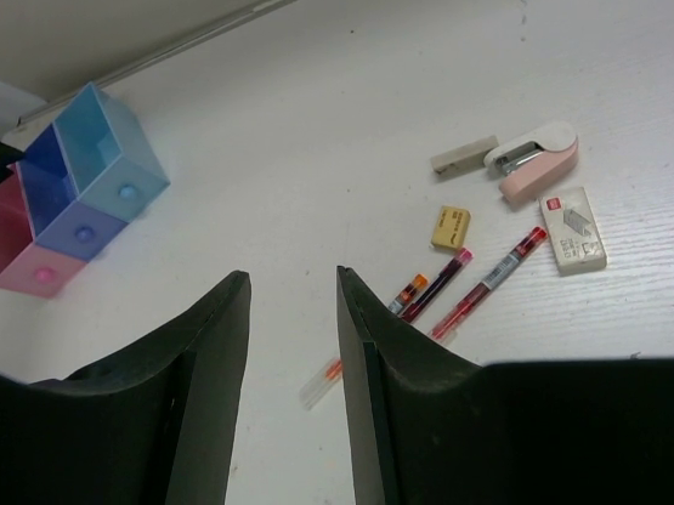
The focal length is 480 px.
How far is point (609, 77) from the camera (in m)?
0.372
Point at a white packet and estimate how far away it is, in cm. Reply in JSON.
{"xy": [573, 232], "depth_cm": 32.9}
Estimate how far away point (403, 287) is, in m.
0.389
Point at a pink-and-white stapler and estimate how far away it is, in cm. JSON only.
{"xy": [532, 157], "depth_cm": 35.6}
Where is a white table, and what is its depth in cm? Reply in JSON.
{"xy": [284, 105], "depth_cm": 53.1}
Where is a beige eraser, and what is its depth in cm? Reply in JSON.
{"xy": [465, 154], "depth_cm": 38.5}
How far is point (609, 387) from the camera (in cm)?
3.2
